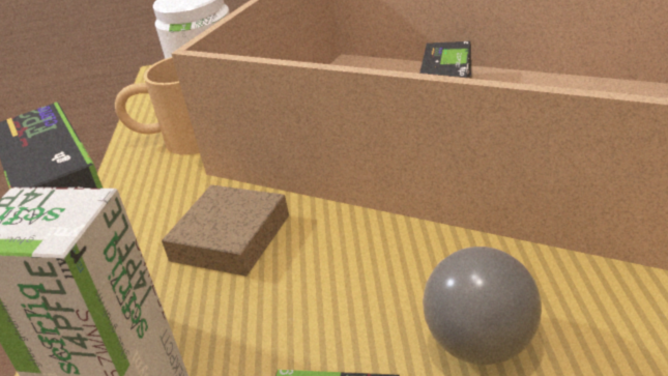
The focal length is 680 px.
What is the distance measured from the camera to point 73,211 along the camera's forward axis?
23.9 cm

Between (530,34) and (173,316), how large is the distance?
43.0 cm

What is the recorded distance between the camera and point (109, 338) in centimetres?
24.5

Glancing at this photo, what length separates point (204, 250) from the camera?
0.497m

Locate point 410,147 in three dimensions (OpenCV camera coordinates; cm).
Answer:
(5.5, -2.9, 48.8)

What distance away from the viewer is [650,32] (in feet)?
2.006

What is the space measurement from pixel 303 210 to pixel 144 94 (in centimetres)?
32.2

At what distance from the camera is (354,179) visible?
20.99 inches

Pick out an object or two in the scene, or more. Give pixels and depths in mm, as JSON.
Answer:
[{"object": "ball", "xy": [482, 306], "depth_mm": 366}, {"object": "box", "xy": [227, 229], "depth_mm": 509}]

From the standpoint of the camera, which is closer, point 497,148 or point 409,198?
point 497,148

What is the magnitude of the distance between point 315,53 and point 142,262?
1.649 feet

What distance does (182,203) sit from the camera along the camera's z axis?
0.586 m

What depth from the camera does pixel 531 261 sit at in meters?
0.470

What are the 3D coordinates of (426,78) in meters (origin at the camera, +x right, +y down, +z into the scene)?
(0.061, -0.073, 0.451)

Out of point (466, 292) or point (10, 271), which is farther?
point (466, 292)

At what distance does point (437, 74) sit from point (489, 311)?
31.4cm

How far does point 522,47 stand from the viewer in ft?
2.220
